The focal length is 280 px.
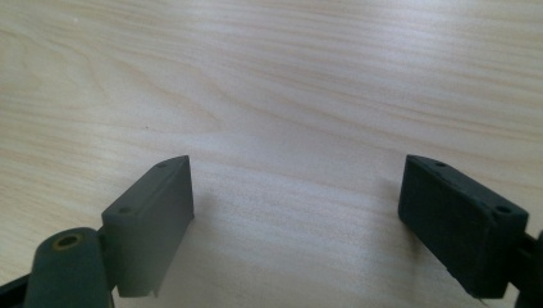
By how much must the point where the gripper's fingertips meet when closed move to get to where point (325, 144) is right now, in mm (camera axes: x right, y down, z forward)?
(14, -10, 6)

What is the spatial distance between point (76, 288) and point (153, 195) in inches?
0.95

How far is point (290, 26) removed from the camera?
14.9 cm

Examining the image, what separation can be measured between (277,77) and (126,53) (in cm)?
8.1

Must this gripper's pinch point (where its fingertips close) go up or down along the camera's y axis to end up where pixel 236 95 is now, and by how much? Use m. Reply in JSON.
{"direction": "up", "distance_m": 0.034}

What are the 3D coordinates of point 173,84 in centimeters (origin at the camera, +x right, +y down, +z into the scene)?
(-4.7, -3.4, 13.4)

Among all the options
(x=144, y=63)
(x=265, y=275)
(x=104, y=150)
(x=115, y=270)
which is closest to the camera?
(x=115, y=270)

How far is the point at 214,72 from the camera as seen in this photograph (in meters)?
0.14

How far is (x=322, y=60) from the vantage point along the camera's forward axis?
13.8 cm

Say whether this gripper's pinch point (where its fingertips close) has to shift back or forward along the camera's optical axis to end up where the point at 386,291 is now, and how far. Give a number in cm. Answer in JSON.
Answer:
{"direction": "back", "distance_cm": 1.8}

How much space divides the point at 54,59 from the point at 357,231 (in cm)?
16.9

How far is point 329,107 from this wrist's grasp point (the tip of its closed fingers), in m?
0.04

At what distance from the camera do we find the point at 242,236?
0.10 metres

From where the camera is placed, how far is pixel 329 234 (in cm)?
10.3

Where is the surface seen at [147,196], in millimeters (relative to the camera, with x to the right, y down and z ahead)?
(-29, 10, 66)

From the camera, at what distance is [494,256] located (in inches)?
2.38

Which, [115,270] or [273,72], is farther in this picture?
[273,72]

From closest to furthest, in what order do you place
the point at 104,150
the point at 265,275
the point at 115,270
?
the point at 115,270 → the point at 265,275 → the point at 104,150

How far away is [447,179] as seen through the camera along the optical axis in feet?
0.23

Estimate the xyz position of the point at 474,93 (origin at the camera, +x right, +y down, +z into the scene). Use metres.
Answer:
(0.094, -0.028, 0.128)

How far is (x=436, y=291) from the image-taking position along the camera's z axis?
0.307 ft

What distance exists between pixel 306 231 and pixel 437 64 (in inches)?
4.13

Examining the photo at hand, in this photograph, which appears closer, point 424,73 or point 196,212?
point 196,212

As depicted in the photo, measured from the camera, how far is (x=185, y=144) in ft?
0.39

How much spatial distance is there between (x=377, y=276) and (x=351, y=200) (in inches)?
1.09

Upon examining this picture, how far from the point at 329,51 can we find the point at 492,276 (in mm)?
113
